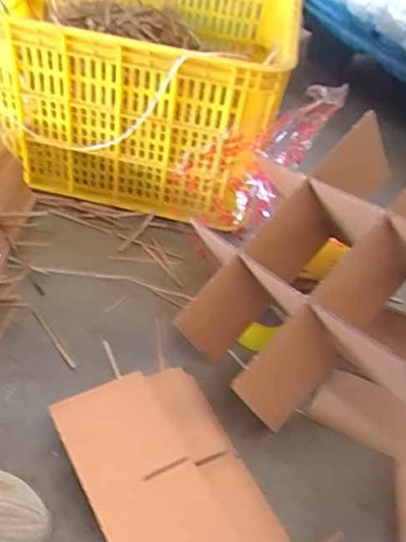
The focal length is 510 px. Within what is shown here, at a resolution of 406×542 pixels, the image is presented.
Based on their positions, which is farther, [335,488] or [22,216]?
[22,216]

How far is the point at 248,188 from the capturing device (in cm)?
80.2

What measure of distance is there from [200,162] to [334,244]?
24.2 centimetres

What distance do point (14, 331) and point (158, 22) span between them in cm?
61.7

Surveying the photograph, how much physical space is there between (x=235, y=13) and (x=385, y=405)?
28.29 inches

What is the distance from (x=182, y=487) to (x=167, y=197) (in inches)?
19.85

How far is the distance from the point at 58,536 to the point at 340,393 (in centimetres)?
37.2

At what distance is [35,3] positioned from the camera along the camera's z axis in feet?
3.252

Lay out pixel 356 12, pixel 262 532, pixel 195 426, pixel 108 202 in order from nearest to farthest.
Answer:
pixel 262 532, pixel 195 426, pixel 108 202, pixel 356 12

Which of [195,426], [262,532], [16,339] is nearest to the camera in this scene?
[262,532]

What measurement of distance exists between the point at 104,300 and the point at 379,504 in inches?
18.60

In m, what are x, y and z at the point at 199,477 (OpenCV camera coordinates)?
(-0.004, 0.236, 0.570)

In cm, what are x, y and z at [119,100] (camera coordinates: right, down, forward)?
(-12.6, -25.5, 77.6)

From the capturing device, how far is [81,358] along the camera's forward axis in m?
0.702

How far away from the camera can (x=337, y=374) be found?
2.048ft

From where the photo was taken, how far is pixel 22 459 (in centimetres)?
58.9

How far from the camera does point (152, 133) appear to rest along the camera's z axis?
80.5cm

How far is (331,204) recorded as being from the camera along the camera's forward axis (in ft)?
2.188

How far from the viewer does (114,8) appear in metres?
0.959

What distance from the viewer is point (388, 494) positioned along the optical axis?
2.076ft

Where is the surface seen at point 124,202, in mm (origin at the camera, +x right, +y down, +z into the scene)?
(-141, -121, 910)

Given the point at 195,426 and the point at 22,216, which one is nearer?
the point at 195,426

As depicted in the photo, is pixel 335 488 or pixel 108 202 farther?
pixel 108 202
